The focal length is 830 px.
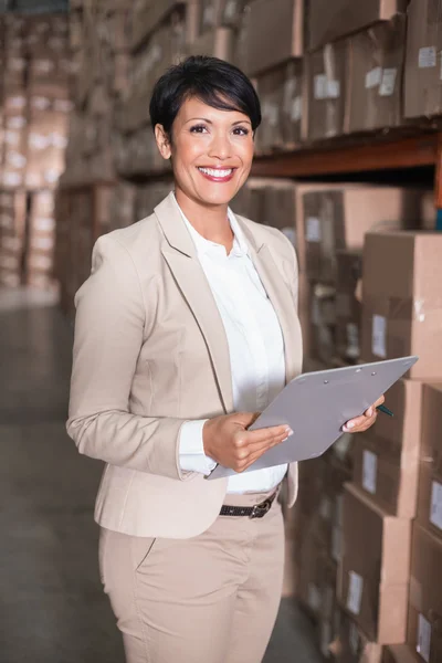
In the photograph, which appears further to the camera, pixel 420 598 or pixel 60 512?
pixel 60 512

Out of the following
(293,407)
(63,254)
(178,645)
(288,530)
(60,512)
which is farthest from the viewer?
(63,254)

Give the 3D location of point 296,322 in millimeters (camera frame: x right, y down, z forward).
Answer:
(147, -18, 1616)

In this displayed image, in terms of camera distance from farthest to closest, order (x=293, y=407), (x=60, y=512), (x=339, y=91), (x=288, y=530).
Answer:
1. (x=60, y=512)
2. (x=288, y=530)
3. (x=339, y=91)
4. (x=293, y=407)

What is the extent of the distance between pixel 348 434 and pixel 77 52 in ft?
24.3

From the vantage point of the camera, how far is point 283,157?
10.8 feet

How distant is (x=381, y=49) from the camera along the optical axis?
2242 millimetres

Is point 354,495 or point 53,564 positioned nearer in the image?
point 354,495

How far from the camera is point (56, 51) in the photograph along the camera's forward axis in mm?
10805

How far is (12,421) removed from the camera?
5332mm

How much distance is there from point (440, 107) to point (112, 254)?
3.25ft

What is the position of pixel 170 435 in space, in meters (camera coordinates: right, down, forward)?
(-0.08, 0.17, 1.34)

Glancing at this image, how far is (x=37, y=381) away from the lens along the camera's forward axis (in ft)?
21.0

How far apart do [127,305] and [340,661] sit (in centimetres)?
156

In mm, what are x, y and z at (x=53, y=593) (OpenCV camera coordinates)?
(-626, 981, 3115)

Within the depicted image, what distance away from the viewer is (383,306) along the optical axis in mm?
2094

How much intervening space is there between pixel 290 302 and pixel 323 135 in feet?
3.78

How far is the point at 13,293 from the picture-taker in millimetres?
11367

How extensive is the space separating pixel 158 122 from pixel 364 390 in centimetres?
62

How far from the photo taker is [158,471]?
4.47ft

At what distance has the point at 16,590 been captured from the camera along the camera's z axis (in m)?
3.12

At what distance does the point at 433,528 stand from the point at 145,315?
99cm

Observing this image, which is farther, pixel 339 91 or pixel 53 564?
pixel 53 564
